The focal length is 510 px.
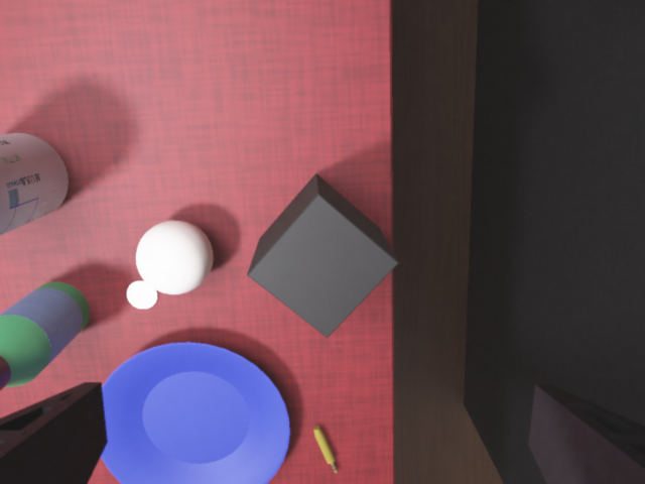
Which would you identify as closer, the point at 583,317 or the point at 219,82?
the point at 219,82

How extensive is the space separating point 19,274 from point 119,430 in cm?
15.9

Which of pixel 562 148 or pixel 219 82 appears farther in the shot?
pixel 562 148

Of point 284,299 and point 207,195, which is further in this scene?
point 207,195

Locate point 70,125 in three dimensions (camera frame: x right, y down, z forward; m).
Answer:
(-0.194, -0.089, 0.389)

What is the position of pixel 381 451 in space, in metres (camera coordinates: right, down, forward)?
(0.055, 0.197, 0.477)

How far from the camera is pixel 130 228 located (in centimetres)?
41.2

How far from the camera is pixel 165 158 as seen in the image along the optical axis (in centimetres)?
39.8

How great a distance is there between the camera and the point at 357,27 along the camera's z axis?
376mm

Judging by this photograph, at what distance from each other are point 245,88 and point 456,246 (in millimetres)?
901

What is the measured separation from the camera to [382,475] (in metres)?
0.485

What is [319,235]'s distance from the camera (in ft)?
1.060

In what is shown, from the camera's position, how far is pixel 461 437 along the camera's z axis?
4.394 feet

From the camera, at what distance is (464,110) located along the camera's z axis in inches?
43.75

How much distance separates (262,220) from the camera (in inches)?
16.29

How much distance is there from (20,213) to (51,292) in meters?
0.090

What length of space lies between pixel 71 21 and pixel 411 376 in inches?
44.17
